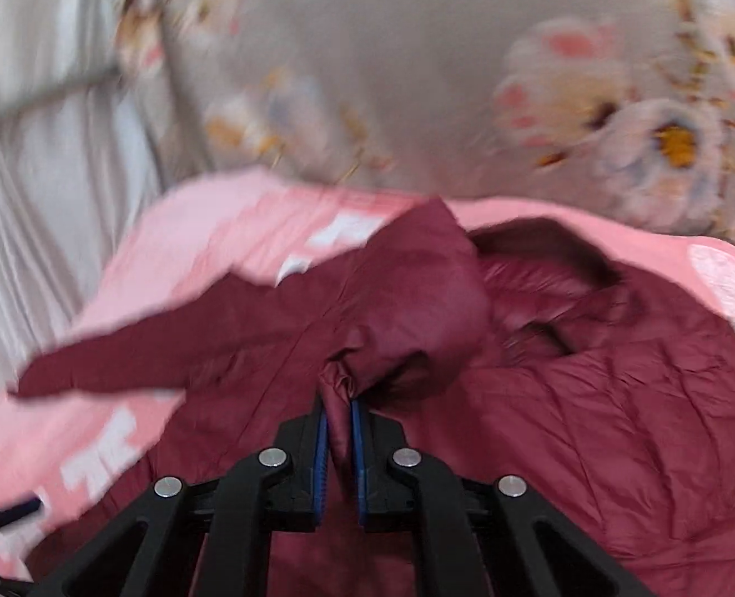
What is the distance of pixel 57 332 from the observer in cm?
44.3

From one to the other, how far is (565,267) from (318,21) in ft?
1.443

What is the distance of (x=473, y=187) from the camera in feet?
1.553

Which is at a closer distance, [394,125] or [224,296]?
[224,296]

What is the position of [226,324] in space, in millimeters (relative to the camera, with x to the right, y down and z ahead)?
(-149, 27, 341)

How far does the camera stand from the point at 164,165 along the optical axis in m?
0.599

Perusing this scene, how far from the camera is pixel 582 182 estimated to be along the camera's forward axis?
0.385 metres

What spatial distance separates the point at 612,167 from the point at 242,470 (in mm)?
501

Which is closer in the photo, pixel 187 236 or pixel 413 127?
pixel 413 127

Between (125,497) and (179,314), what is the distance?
0.812 ft

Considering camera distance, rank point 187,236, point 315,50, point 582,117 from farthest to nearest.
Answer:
point 187,236 > point 315,50 > point 582,117

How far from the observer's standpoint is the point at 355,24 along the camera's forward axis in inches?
13.34

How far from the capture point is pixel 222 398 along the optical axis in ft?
0.876

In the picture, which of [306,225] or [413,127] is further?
[306,225]

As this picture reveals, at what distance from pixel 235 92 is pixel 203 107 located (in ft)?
0.271

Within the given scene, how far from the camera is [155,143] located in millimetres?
562

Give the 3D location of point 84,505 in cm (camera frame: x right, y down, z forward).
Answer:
(-24.5, 18.5, 18.0)

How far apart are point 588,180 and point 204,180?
2.208ft

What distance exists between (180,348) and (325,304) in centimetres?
16.7

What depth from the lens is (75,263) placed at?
1.538 feet

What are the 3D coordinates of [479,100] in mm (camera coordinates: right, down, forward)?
(144, -245, 358)

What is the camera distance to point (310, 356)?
0.973 ft

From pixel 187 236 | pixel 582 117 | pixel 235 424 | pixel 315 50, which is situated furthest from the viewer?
pixel 187 236
